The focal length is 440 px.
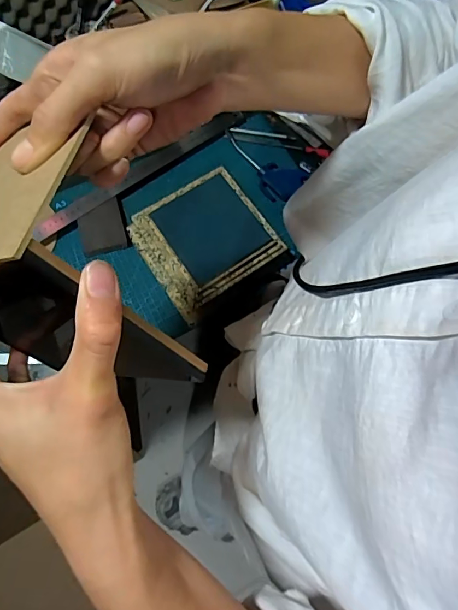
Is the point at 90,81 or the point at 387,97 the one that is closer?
the point at 90,81

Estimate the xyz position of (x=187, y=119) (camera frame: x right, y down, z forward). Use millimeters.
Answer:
(-23, -102, 218)

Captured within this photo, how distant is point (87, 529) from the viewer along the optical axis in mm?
204

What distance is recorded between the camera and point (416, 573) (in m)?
0.196

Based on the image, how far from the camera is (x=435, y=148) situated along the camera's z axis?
26.5 centimetres

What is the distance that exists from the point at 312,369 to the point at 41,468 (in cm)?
17.8

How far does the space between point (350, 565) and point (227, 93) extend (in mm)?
237

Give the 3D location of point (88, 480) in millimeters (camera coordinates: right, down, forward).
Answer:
(-61, 69, 199)

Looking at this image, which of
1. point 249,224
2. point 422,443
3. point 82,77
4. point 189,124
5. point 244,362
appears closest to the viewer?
point 82,77

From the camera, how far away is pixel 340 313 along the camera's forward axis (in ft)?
0.916

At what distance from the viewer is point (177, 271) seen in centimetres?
62.4

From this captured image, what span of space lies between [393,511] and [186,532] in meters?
1.197

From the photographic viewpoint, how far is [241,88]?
215 mm

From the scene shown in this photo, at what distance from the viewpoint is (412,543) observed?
0.195m

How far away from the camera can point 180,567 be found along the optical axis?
0.811ft

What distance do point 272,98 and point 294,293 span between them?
0.576 feet

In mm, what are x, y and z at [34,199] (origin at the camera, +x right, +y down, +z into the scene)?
(-83, -46, 172)

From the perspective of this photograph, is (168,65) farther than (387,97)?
No

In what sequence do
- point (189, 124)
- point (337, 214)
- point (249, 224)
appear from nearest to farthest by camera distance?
1. point (189, 124)
2. point (337, 214)
3. point (249, 224)

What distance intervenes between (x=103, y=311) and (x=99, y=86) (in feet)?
0.318

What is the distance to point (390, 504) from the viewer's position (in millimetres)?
207

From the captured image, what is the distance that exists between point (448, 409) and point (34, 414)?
0.553 ft
